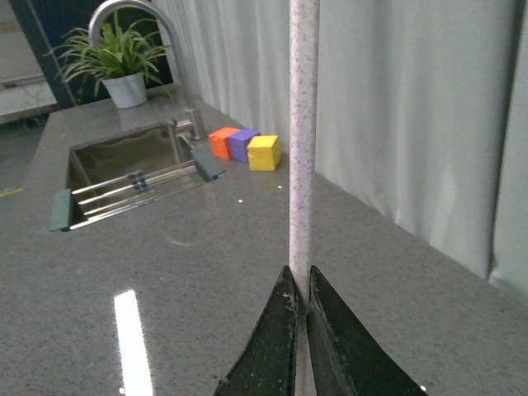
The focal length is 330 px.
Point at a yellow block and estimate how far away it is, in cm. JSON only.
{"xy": [262, 148], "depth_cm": 74.6}
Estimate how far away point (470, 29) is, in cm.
33.6
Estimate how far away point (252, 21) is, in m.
0.772
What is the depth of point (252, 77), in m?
0.879
